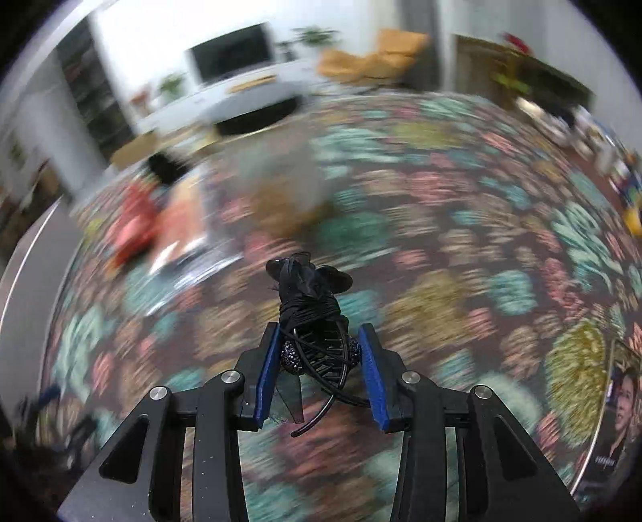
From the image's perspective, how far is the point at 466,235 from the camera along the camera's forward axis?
0.191m

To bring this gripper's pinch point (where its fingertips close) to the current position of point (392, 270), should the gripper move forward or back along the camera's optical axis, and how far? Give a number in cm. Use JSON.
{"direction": "forward", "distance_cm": 5.2}

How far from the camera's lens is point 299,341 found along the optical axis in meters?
0.106

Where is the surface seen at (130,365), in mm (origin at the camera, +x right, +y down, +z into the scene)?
(-170, 90, 164)

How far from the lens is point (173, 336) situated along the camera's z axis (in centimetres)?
17.7

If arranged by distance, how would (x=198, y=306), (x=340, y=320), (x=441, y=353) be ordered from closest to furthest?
(x=340, y=320)
(x=441, y=353)
(x=198, y=306)

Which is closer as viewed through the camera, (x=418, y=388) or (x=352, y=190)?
(x=418, y=388)

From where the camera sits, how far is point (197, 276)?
20.8 cm

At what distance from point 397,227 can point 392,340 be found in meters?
0.101

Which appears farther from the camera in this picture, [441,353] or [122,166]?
[122,166]

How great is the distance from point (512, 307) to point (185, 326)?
261mm

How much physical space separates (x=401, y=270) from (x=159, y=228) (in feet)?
0.868

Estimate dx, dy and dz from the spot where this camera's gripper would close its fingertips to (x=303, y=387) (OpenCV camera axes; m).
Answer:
(-0.010, 0.039, 0.012)

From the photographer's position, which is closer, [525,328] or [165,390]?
[165,390]

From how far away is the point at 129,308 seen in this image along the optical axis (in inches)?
8.00

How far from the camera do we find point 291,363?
0.106 meters

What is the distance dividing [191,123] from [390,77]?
211.0 cm

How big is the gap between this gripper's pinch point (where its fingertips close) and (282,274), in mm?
38

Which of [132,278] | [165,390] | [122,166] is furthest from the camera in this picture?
[122,166]

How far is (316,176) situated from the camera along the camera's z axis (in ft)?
0.628

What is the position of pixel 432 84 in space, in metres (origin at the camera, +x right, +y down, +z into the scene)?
(1.074, -1.699, 1.676)

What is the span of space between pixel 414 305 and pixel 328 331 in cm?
7.9

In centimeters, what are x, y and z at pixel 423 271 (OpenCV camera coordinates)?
(8.0, 0.4, 17.6)

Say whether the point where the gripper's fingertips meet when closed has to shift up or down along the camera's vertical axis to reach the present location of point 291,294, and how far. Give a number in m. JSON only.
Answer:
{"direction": "up", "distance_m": 0.023}

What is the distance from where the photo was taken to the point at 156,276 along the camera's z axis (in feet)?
0.722

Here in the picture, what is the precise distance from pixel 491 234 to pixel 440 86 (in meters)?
2.442

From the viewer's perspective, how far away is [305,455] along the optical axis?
4.53 inches
